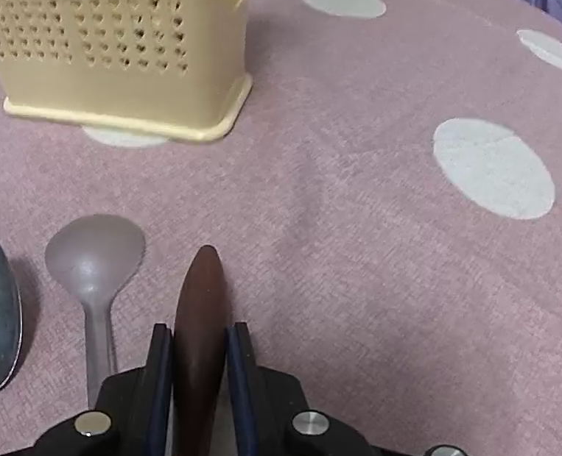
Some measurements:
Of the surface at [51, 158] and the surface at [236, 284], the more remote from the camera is the surface at [51, 158].
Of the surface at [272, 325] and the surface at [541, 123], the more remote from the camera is the surface at [541, 123].
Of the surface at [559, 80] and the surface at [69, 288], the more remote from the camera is the surface at [559, 80].
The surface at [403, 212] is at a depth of 183 millimetres.
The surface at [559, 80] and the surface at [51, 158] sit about 342 millimetres from each other.
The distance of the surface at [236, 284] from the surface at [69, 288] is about 60 millimetres.
